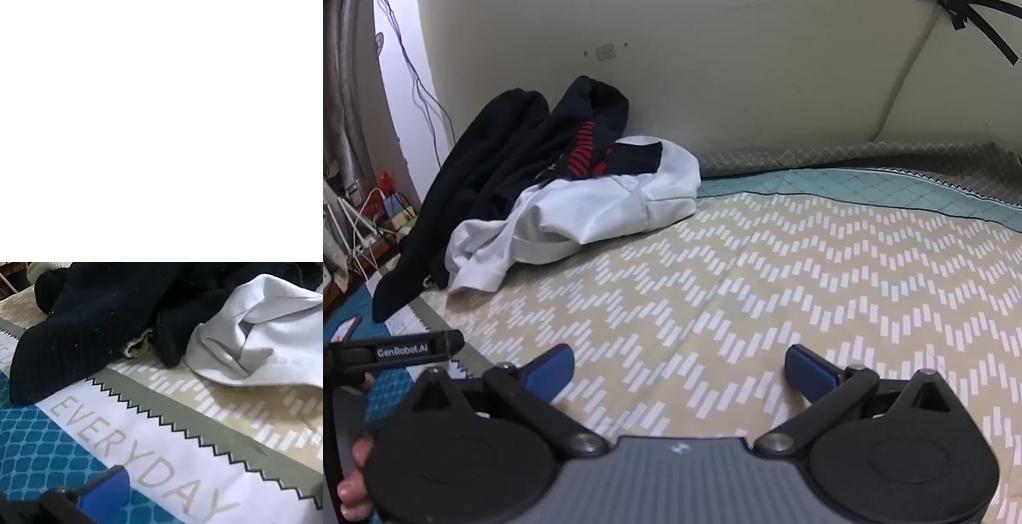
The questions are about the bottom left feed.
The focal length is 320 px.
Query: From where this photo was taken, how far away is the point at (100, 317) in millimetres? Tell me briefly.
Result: 205 mm or so.
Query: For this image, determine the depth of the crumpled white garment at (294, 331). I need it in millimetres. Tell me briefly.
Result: Roughly 181 mm.
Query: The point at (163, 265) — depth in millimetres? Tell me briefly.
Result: The depth is 195 mm.
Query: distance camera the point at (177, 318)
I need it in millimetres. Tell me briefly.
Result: 210 mm, roughly.
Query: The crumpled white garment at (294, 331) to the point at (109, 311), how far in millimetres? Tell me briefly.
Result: roughly 119 mm
